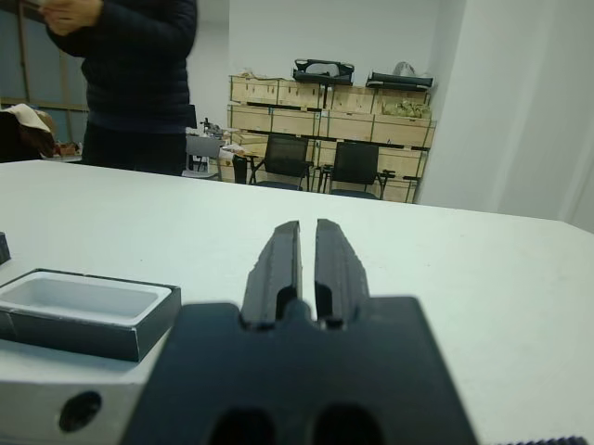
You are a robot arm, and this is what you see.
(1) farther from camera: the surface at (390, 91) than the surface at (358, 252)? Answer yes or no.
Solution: Yes
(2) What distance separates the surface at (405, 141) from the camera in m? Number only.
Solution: 2.71
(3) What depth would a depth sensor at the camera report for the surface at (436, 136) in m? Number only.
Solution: 2.33
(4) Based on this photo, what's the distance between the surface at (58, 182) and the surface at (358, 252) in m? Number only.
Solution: 0.57
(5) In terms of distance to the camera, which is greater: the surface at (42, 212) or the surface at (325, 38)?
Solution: surface at (325, 38)
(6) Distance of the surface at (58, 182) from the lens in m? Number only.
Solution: 0.51
